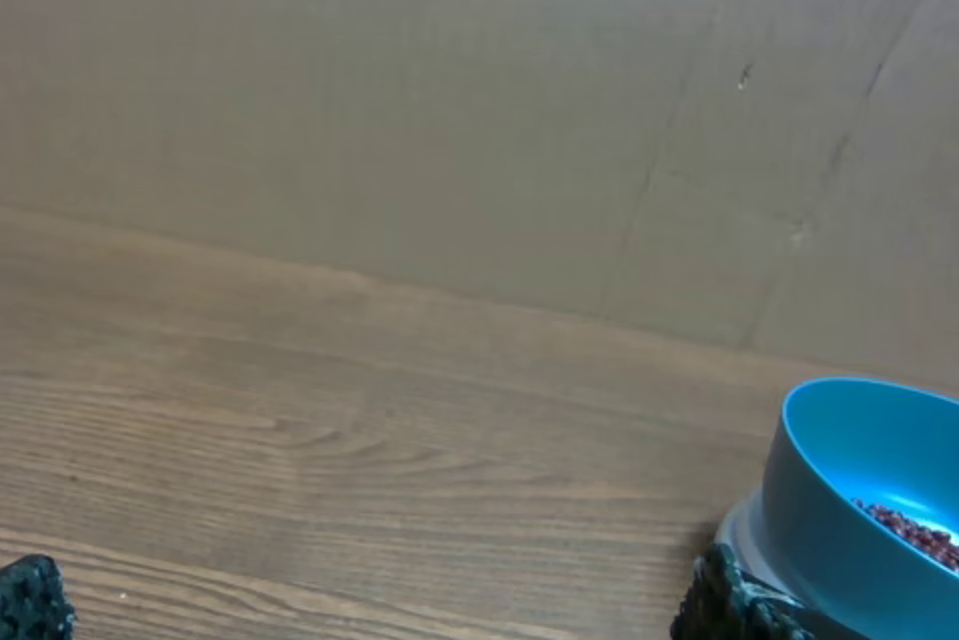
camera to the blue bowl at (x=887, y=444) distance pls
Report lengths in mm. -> Approximately 353 millimeters.
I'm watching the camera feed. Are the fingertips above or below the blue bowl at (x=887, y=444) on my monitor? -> Below.
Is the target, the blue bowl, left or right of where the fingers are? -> Right.
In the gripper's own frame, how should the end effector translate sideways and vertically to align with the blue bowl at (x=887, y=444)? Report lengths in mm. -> Right by 274 millimeters and down by 123 millimeters.
